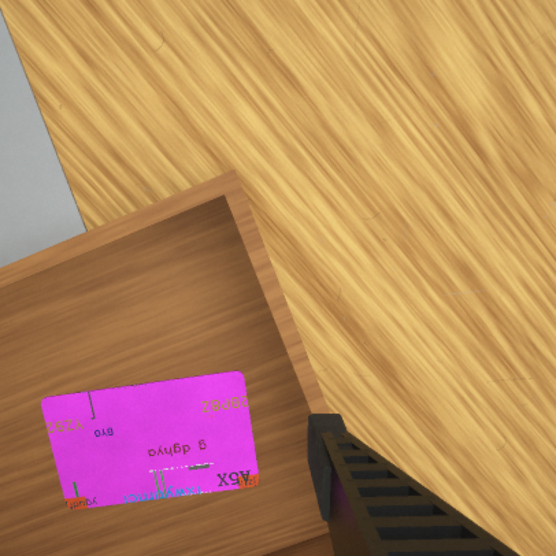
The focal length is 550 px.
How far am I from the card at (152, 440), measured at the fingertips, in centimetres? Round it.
I'd put it at 7 centimetres.
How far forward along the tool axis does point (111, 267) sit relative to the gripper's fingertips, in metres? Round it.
Close to 0.07 metres.
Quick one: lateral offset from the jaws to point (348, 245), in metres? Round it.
0.07 metres right, more or less.
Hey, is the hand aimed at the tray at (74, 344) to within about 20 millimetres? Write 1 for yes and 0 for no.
0
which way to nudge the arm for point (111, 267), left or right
Left, judging by the image.
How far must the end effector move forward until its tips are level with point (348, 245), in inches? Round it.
About 3 inches.
